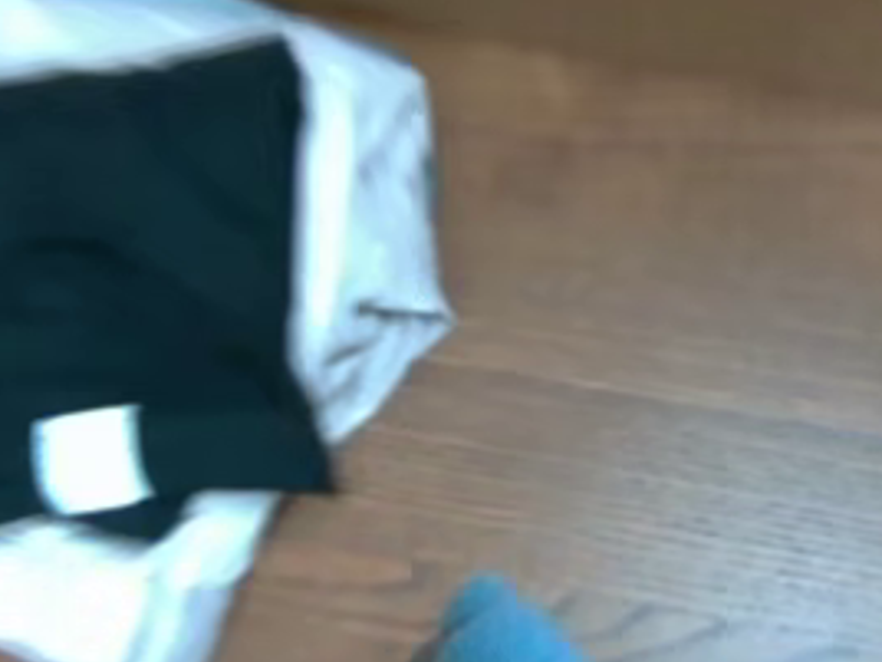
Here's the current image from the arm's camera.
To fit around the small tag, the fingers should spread 3.5 centimeters.
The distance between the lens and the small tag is 34.8 centimeters.
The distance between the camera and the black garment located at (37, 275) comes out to 36.0 centimeters.
